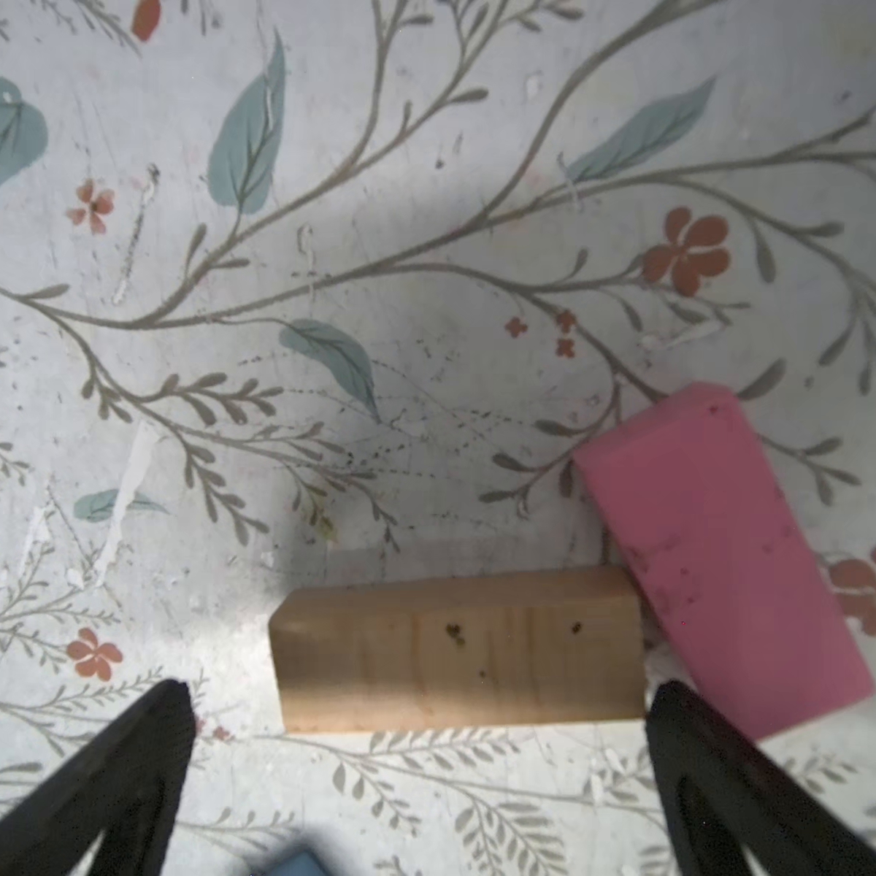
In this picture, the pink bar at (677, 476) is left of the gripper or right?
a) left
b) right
b
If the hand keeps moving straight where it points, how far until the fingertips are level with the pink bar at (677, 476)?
0.013 m.
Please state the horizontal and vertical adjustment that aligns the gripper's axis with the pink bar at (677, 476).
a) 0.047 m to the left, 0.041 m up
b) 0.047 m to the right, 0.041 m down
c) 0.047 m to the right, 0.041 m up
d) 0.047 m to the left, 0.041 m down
c
